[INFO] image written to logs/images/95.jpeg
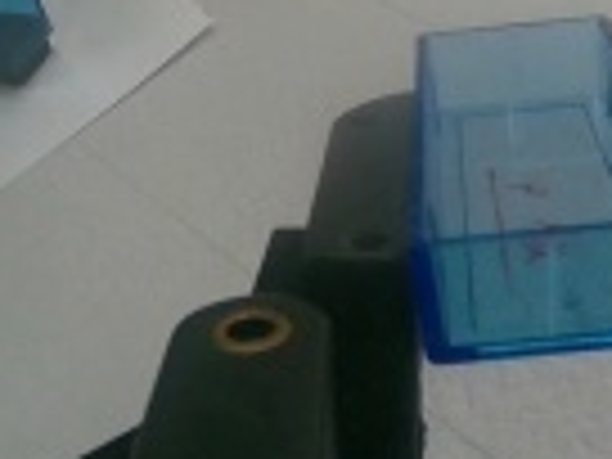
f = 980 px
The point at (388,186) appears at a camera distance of 4 inches.
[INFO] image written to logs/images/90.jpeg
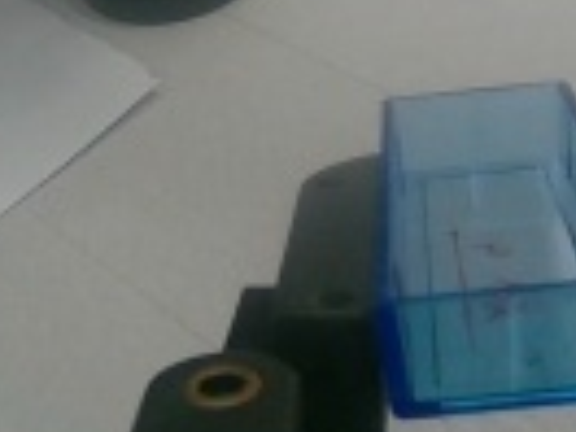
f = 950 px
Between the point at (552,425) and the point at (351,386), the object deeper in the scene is the point at (552,425).
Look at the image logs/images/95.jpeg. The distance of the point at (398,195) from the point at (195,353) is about 1 inch.
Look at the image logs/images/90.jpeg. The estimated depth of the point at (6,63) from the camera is 13 inches.
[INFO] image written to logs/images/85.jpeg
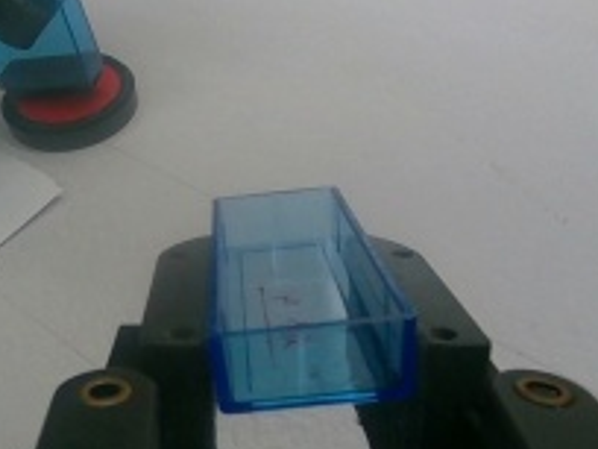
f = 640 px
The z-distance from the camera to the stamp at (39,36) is 11 inches.
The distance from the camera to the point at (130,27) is 15 inches.
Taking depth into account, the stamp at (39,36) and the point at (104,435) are 10 inches apart.
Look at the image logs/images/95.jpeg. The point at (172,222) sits 10 inches from the camera.
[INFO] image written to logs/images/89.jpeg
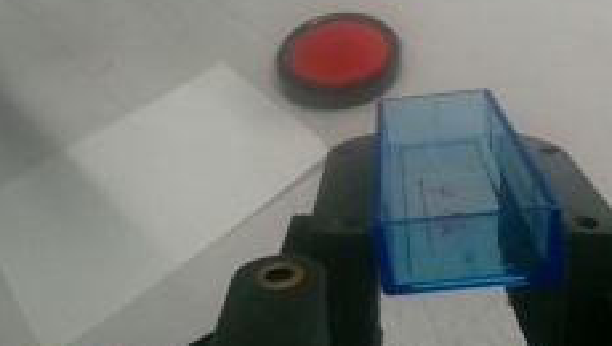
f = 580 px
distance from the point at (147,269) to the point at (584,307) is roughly 9 inches
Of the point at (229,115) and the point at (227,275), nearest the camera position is the point at (227,275).
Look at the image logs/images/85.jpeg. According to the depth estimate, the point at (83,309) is 9 inches from the camera.
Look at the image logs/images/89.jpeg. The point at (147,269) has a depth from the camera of 10 inches.
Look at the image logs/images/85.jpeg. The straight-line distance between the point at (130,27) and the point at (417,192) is 8 inches.
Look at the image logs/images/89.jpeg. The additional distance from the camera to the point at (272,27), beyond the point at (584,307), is 11 inches.
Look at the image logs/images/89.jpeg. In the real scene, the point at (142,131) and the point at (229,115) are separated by 2 inches, point to point.
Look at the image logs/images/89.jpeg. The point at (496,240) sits 3 inches from the camera.
